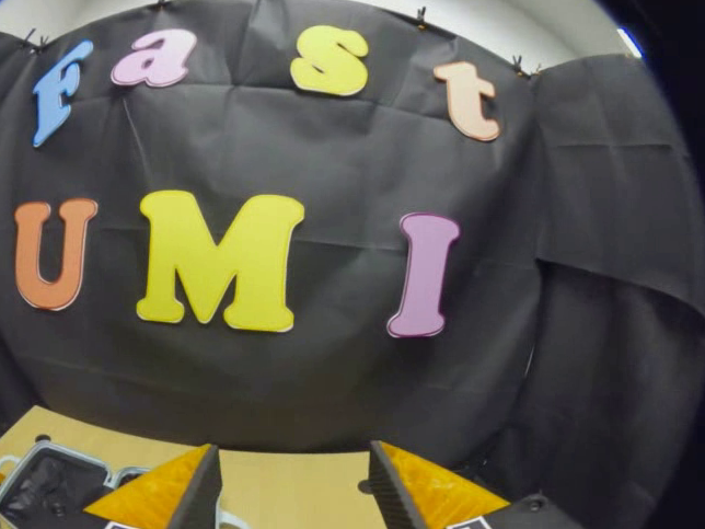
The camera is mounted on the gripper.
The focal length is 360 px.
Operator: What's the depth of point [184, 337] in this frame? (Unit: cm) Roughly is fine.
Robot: 71 centimetres.
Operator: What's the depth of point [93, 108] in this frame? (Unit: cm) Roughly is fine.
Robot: 64 centimetres.
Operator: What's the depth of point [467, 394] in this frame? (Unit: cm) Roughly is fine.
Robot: 91 centimetres.
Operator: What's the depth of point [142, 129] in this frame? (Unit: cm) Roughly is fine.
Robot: 69 centimetres.
